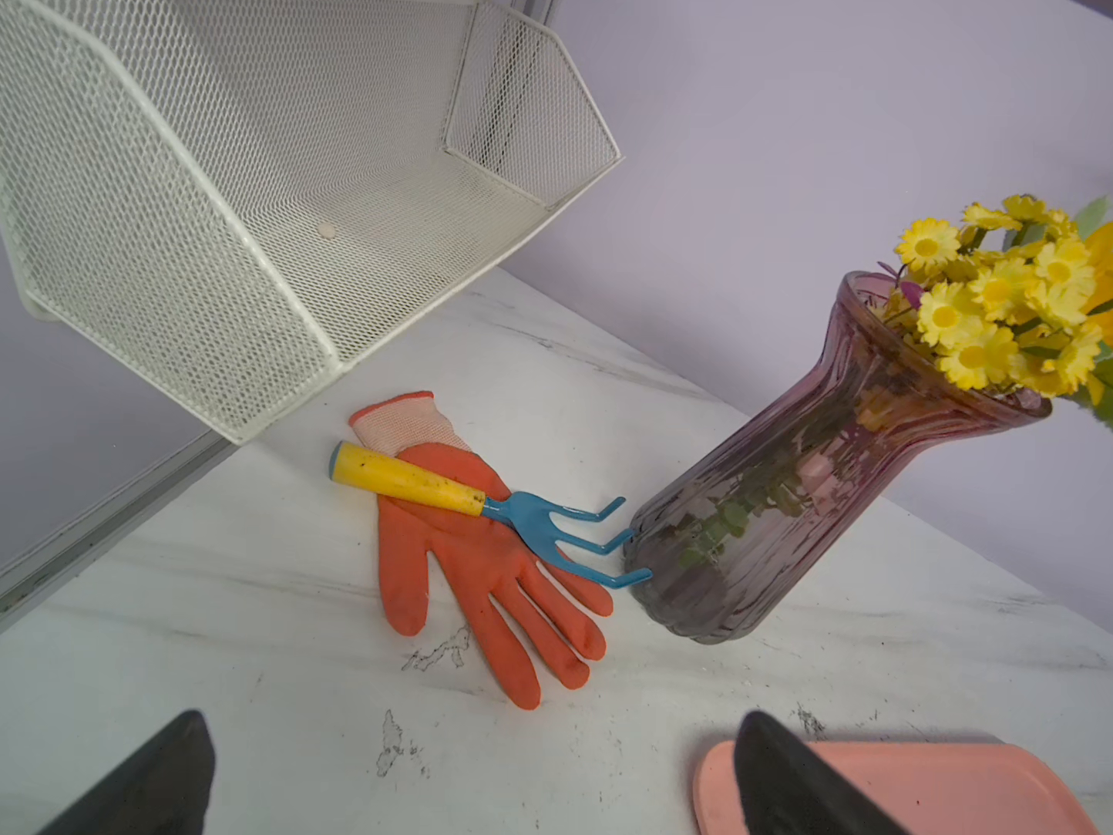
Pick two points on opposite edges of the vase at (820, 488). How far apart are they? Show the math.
True size ≈ 20.0 cm
Opposite edges: (690, 637), (932, 361)
Apparent size = √((932 − 690)² + (637 − 361)²) = 367 px
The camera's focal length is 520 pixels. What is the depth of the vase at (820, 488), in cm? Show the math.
Depth = focal length × true size / apparent size = 520 × 20.0 / 367 = 28.3 cm
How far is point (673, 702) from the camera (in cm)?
31.8
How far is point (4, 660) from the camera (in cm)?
23.2
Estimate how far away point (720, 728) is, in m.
0.32
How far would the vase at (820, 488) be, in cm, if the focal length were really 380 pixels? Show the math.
Depth = focal length × true size / apparent size = 380 × 20.0 / 367 = 20.7 cm
